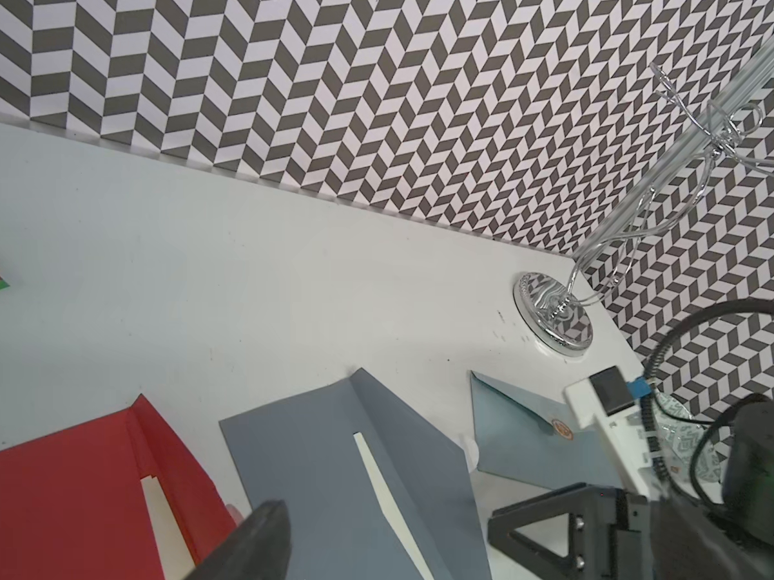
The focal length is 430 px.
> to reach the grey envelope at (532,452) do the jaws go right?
yep
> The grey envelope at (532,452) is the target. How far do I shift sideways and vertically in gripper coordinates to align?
right by 8.8 centimetres and down by 30.1 centimetres
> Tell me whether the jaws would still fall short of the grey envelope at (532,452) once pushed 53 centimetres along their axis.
nope
